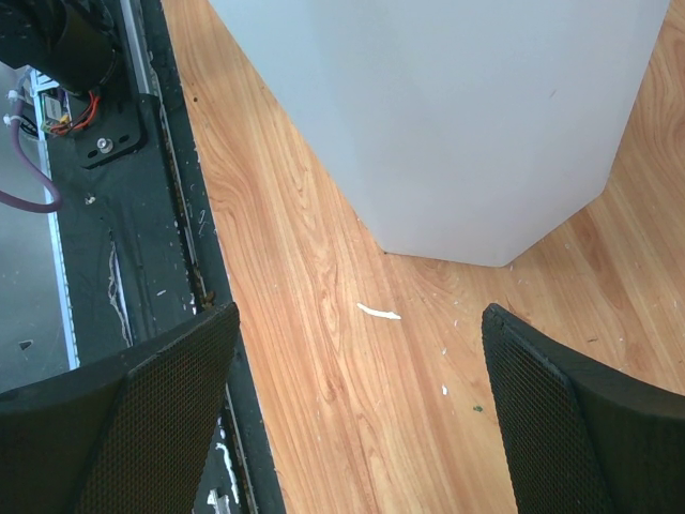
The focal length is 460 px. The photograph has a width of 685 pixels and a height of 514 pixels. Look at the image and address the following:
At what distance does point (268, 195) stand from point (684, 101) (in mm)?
313

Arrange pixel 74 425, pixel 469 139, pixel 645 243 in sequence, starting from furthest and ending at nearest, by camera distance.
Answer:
pixel 645 243, pixel 469 139, pixel 74 425

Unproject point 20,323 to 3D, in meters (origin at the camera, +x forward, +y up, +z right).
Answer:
(0.438, -0.061, -0.290)

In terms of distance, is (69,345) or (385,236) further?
(69,345)

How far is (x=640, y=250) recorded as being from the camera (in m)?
0.289

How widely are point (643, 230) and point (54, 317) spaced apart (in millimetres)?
481

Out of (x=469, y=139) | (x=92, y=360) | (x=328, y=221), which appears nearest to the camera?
(x=469, y=139)

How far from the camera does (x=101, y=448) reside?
8.1 centimetres

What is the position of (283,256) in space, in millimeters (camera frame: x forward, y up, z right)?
(370, 0, -46)

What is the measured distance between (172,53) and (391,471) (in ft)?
1.369

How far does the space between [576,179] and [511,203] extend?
0.156 feet

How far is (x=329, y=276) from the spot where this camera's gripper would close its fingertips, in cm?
20.6

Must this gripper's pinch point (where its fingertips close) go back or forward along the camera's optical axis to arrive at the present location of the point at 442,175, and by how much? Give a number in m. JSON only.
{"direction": "forward", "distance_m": 0.062}

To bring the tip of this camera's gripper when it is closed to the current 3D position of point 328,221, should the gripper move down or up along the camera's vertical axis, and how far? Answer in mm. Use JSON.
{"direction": "up", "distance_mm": 47}

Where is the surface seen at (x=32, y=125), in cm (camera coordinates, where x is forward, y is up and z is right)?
(48.2, 13.2, -31.0)

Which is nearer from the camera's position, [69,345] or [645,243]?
[645,243]

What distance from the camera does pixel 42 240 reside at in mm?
448

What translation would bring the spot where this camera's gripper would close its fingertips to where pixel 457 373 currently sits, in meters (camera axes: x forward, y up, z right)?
(0.163, -0.061, 0.074)

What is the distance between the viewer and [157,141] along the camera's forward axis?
1.411 feet

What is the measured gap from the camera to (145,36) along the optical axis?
46.6 cm

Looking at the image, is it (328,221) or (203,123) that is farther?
(203,123)

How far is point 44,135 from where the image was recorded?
47.6 cm

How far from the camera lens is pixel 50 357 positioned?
42.0 centimetres

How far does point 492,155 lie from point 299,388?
0.752 ft

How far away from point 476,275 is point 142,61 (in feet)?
1.234

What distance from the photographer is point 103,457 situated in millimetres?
81

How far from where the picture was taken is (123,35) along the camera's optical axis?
0.459 metres
